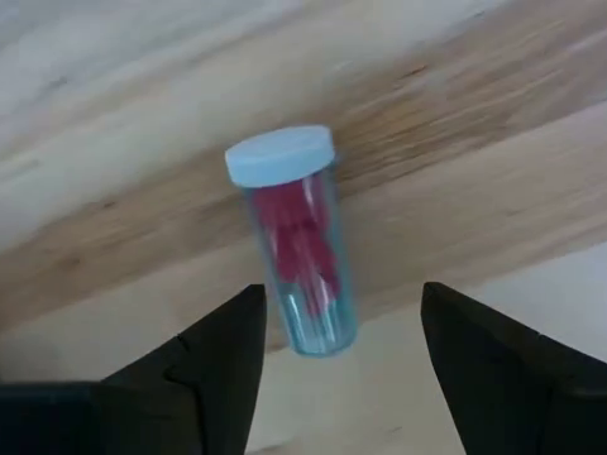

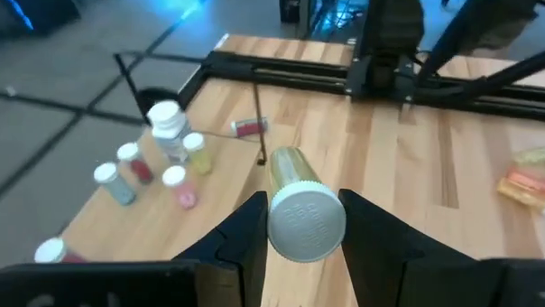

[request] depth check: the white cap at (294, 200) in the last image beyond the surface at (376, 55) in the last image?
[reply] no
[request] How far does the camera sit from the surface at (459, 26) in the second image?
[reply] approx. 21.6 cm
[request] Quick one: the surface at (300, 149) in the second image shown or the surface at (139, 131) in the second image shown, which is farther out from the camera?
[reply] the surface at (139, 131) in the second image shown
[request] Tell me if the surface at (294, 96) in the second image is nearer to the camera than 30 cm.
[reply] no
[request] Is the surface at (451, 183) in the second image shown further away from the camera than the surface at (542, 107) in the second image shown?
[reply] no
